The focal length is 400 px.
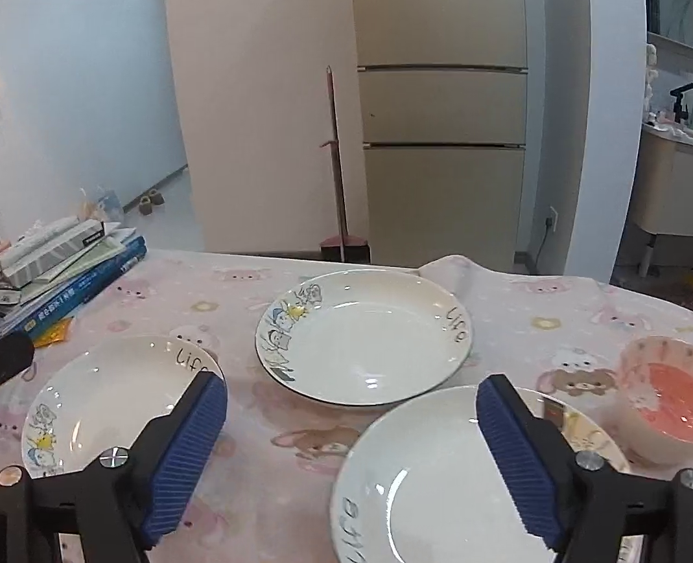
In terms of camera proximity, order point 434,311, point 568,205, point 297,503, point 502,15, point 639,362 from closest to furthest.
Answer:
point 297,503
point 639,362
point 434,311
point 502,15
point 568,205

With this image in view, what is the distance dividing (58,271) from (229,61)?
143.5cm

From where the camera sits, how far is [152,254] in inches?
23.43

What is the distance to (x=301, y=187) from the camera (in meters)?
1.80

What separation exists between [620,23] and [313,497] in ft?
4.96

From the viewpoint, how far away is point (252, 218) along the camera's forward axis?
1927 mm

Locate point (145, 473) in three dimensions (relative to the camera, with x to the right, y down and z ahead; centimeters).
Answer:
(-4.1, 4.0, 6.8)

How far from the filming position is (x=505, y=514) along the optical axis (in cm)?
22.0

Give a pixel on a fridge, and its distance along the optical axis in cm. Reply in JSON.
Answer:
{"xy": [440, 53], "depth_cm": 100.8}

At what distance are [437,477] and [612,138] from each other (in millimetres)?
1370

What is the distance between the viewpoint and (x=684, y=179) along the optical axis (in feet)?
3.59

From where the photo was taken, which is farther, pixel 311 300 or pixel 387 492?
pixel 311 300

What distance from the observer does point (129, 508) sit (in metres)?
0.06

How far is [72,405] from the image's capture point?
1.013ft

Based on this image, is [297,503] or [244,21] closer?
[297,503]

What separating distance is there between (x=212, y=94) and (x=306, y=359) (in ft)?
5.42

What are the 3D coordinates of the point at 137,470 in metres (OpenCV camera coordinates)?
(-0.044, 0.040, 0.068)

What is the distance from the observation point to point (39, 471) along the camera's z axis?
0.740 ft
